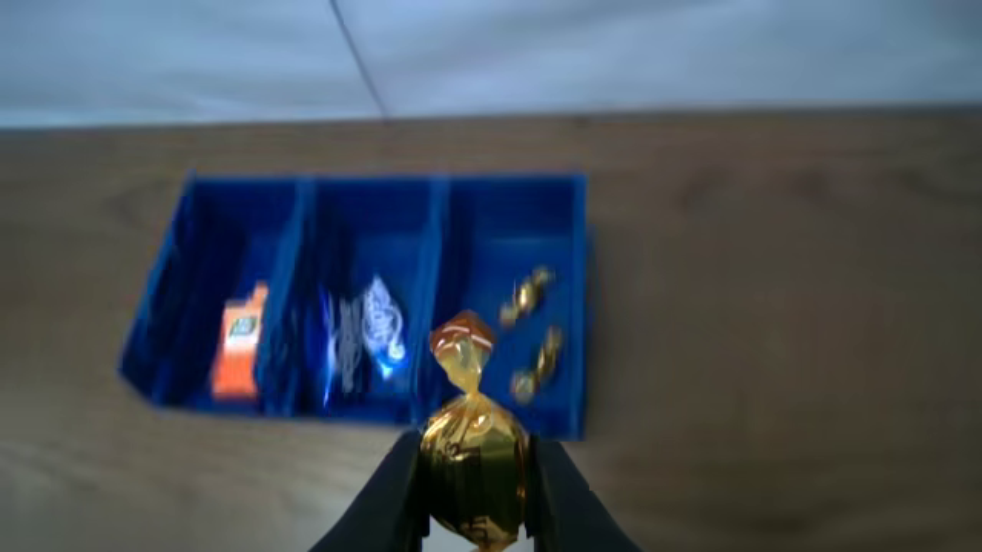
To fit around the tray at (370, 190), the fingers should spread 0.17 m.
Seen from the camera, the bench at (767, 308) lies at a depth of 0.37 m.
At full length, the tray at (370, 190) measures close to 0.29 m.
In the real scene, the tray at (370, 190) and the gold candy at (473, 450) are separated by 0.31 m, point to point.
